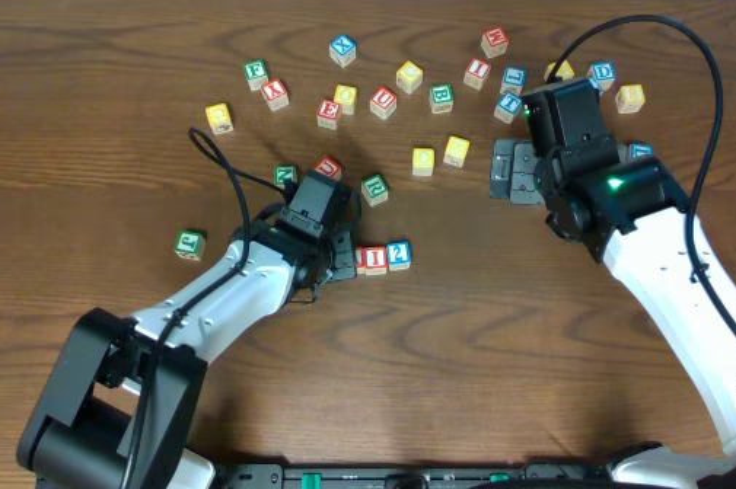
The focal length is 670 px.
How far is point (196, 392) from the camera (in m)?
0.455
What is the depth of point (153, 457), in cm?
43.2
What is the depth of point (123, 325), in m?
0.458
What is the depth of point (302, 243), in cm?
65.0
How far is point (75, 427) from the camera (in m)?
0.448
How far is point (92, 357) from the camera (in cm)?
44.4
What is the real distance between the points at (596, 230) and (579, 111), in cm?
10.6
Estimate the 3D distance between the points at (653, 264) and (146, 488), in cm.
38.6
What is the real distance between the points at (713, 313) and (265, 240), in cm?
38.1
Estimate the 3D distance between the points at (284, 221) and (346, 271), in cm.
14.1
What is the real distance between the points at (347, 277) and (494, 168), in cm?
22.4
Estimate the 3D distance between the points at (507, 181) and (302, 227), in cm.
22.7
